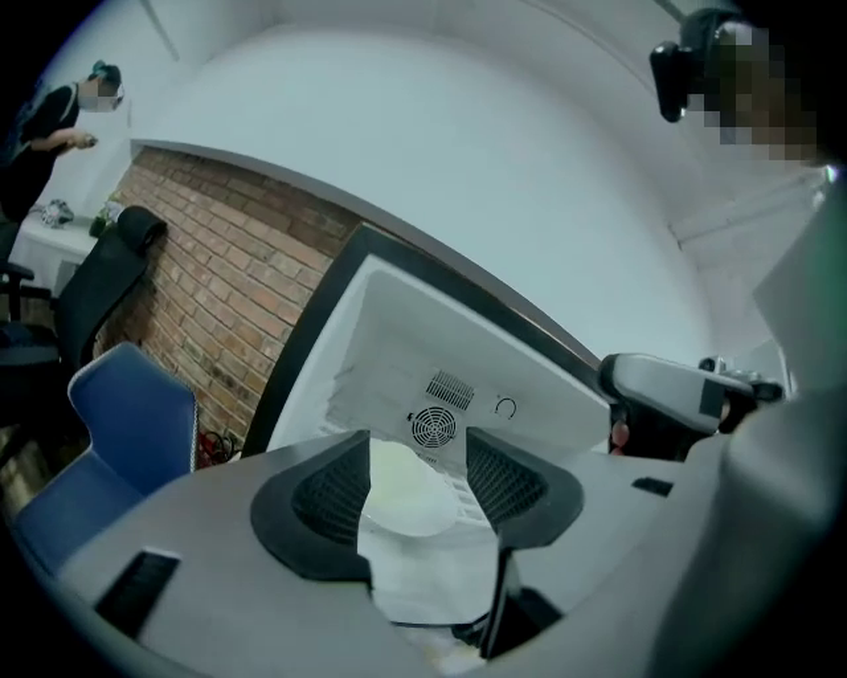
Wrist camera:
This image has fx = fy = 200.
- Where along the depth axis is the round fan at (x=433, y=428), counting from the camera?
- ~34.1cm
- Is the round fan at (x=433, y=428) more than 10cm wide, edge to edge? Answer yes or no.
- No
